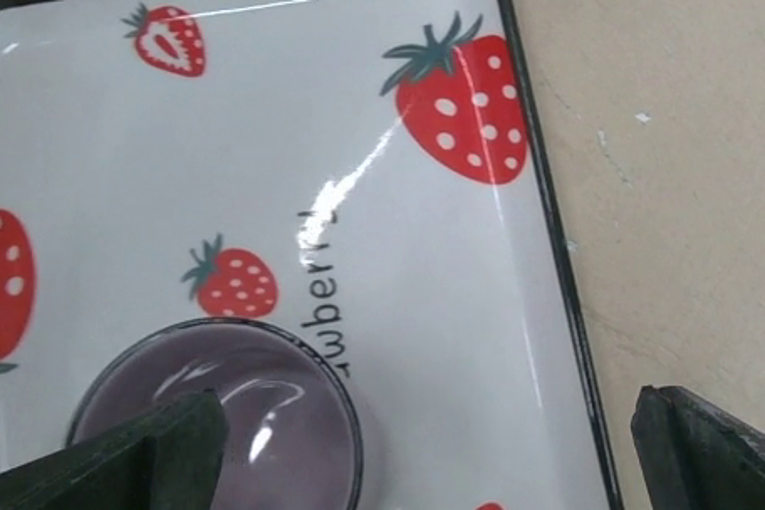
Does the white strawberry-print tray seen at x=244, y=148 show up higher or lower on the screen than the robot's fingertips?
Higher
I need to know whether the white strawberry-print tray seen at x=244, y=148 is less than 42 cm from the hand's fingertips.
Yes
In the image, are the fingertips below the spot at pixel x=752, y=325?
Yes
